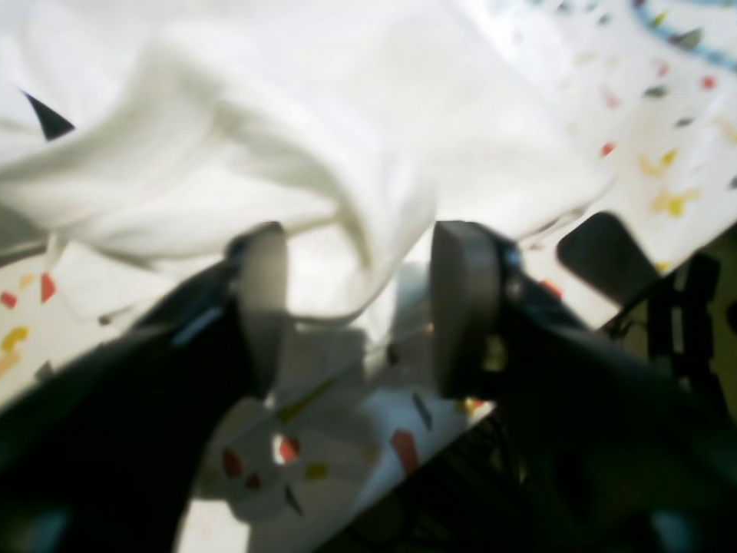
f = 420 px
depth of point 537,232 168 mm
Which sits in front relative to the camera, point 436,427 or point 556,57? point 436,427
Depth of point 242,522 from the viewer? 153 mm
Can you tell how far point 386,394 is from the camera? 161 mm
